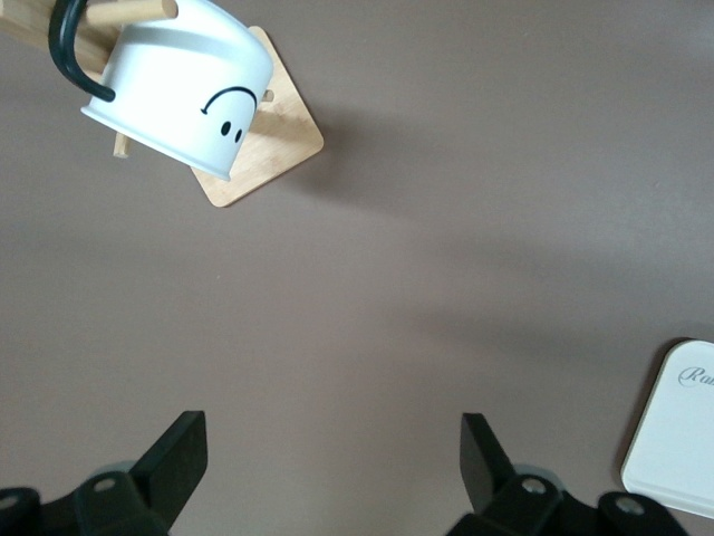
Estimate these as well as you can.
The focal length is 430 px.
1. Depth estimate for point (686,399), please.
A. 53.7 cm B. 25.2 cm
A.
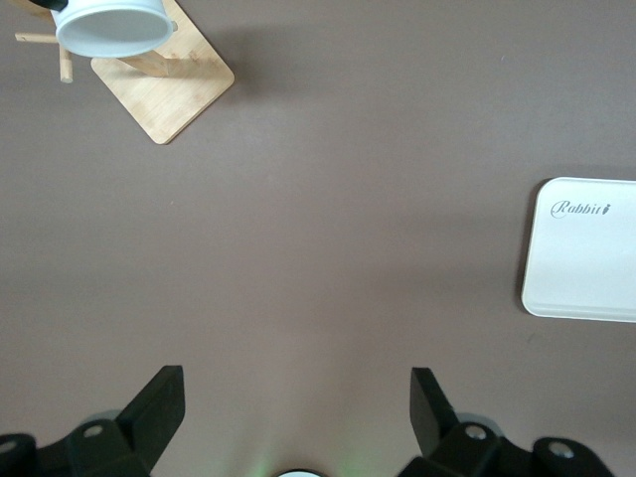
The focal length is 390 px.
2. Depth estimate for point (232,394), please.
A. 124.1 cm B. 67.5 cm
B.
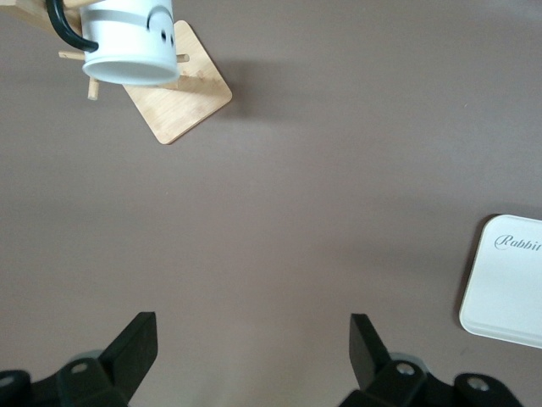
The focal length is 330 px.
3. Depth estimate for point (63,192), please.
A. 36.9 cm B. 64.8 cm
B.
